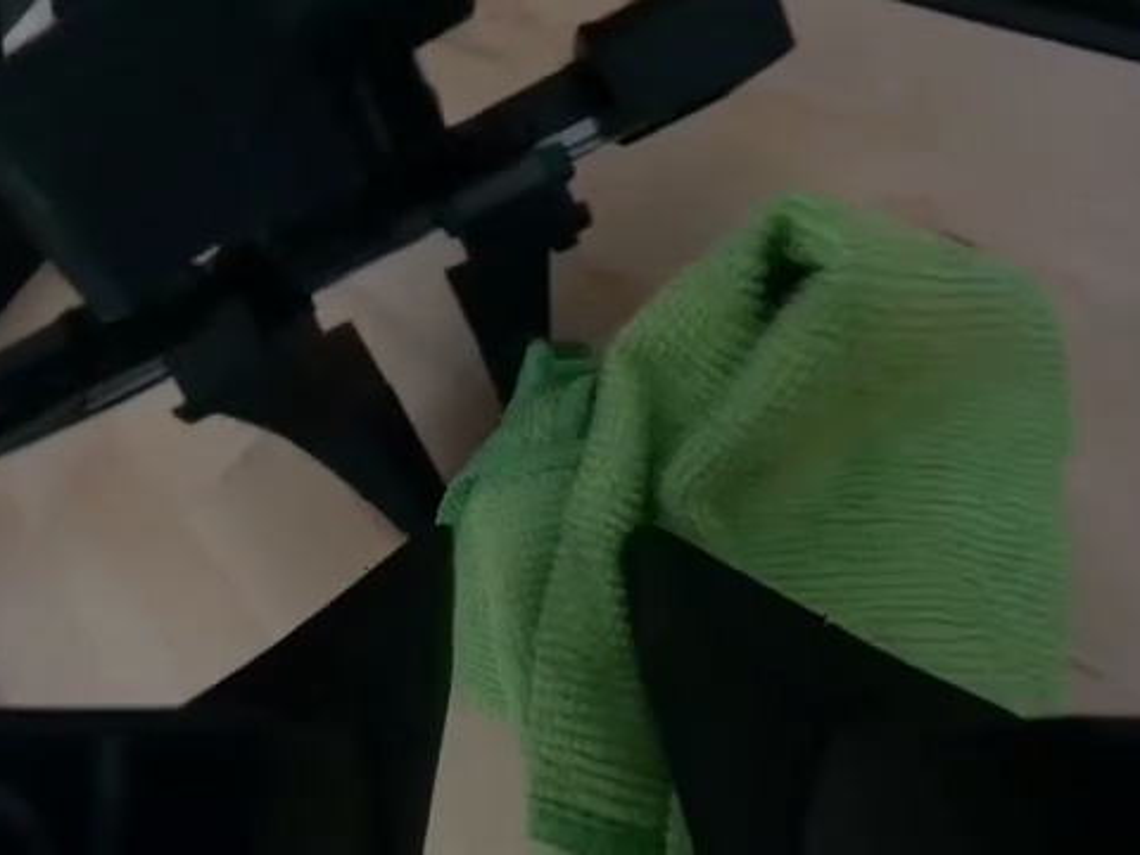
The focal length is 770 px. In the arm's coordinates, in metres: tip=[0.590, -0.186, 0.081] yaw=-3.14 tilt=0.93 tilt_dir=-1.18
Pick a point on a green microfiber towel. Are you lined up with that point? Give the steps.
Green microfiber towel: at (887, 476)
Where the gripper would land if lowered straight down: (692, 664)
Gap right in the image ≈ 0.046 m
Gap up in the image ≈ 0.023 m
Image right, in the arm's axes = (cos(yaw), sin(yaw)) = (cos(-3.14), sin(-3.14)) = (-1.000, -0.002)
Image up, in the arm's axes = (-sin(yaw), cos(yaw)) = (0.002, -1.000)
Move = gap right × image right + gap up × image up = 0.046 × (-1.000, -0.002) + 0.023 × (0.002, -1.000) = (-0.046, -0.023) m
New position = tip + move = (0.590, -0.186) + (-0.046, -0.023) = (0.544, -0.209) m
Distance to move = √((-0.046)² + (-0.023)²) = 0.051 m
Lined up (within 0.02 m)? 0.051 ≥ 0.02, so no
